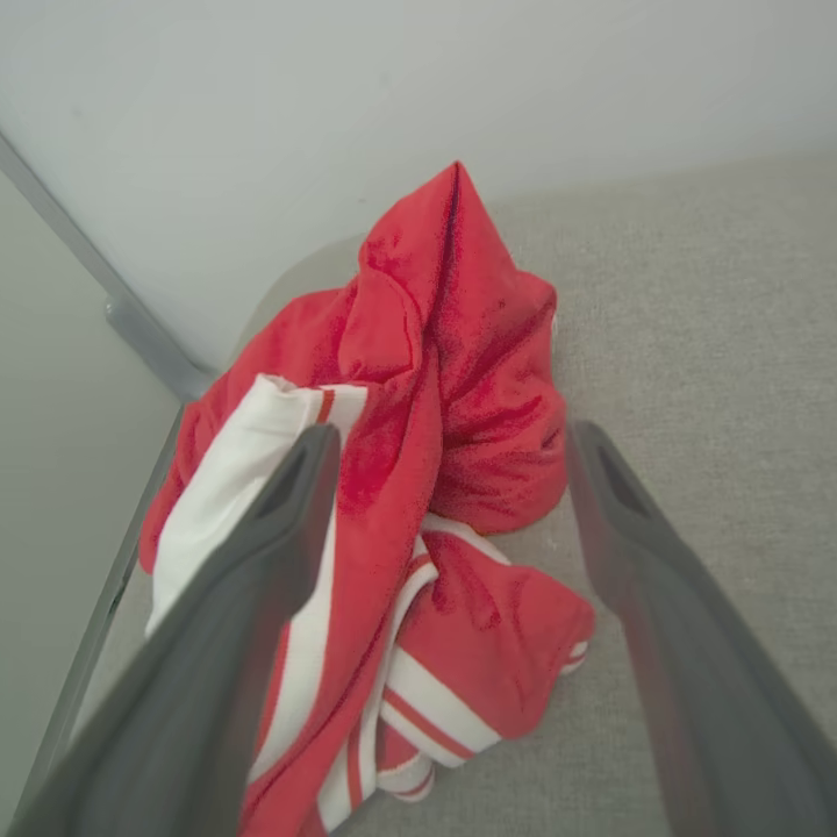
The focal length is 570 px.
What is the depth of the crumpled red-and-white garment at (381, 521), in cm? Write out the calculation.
Actual size ≈ 18.5 cm
Opposite edges: (299, 296), (468, 760)
Apparent size = √((468 - 299)² + (760 - 296)²) = 494 px
Distance = focal length × actual size / apparent size = 570 × 18.5 / 494 = 21.3 cm
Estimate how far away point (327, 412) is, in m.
0.176
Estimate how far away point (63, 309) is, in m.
0.601
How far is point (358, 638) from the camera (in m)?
0.152
